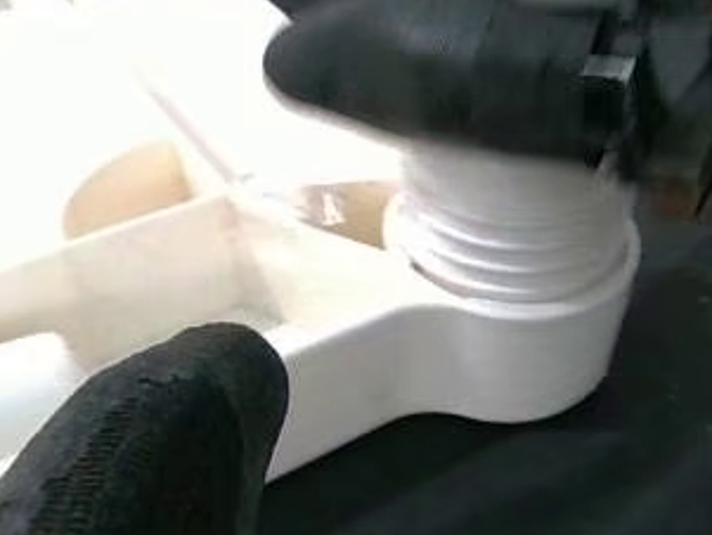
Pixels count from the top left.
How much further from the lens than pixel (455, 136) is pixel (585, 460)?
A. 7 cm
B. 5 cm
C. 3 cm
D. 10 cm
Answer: B. 5 cm
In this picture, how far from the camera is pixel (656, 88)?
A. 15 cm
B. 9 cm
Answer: A. 15 cm
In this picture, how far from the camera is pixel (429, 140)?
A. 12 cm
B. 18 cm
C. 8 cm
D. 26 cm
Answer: B. 18 cm
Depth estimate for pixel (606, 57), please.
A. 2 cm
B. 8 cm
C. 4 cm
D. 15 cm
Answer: D. 15 cm
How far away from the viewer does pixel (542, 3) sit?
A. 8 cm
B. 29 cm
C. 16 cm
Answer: C. 16 cm
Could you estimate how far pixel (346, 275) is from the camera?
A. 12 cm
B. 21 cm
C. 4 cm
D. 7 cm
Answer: B. 21 cm
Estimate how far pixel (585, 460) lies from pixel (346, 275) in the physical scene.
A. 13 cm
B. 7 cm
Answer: B. 7 cm
